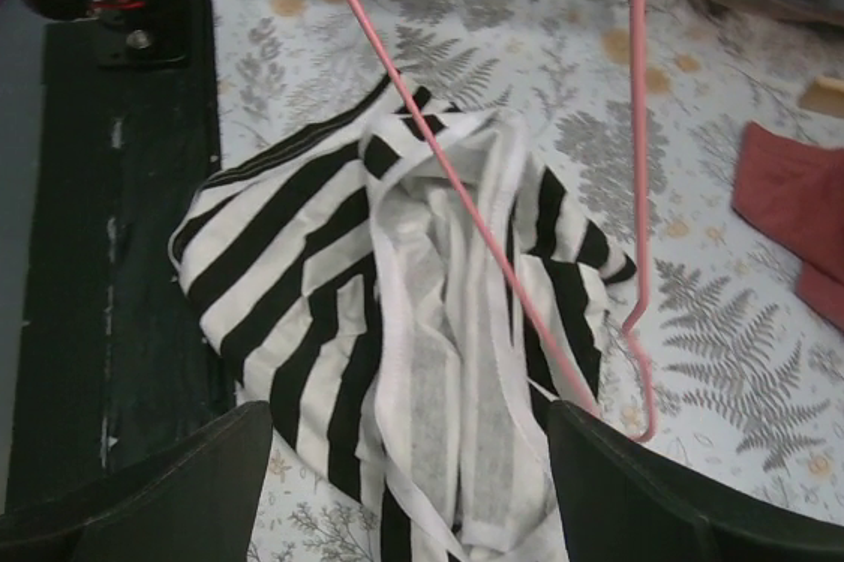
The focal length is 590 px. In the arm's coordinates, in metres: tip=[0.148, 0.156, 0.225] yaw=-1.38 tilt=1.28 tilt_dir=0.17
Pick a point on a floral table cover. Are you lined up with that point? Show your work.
Floral table cover: at (777, 408)
Spot straight below the gripper: (393, 502)
Gap right in the image ≈ 0.252 m
Gap up in the image ≈ 0.069 m
Image right, in the arm's axes = (cos(yaw), sin(yaw)) = (cos(-1.38), sin(-1.38)) = (0.190, -0.982)
Image up, in the arm's axes = (-sin(yaw), cos(yaw)) = (0.982, 0.190)
Move = gap right × image right + gap up × image up = 0.252 × (0.190, -0.982) + 0.069 × (0.982, 0.190) = (0.116, -0.234) m
Goal = tip + move = (0.148, 0.156) + (0.116, -0.234) = (0.264, -0.078) m
Distance to move = √(0.116² + (-0.234)²) = 0.261 m
Lined up (within 0.02 m)? 0.261 ≥ 0.02, so no
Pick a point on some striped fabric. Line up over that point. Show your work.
Striped fabric: at (341, 278)
Spot straight below the gripper: (393, 502)
Gap right in the image ≈ -0.034 m
Gap up in the image ≈ 0.144 m
Image right, in the arm's axes = (cos(yaw), sin(yaw)) = (cos(-1.38), sin(-1.38)) = (0.190, -0.982)
Image up, in the arm's axes = (-sin(yaw), cos(yaw)) = (0.982, 0.190)
Move = gap right × image right + gap up × image up = -0.034 × (0.190, -0.982) + 0.144 × (0.982, 0.190) = (0.135, 0.061) m
Goal = tip + move = (0.148, 0.156) + (0.135, 0.061) = (0.283, 0.217) m
Distance to move = √(0.135² + 0.061²) = 0.148 m
Lined up already (within 0.02 m)? 0.148 ≥ 0.02, so no
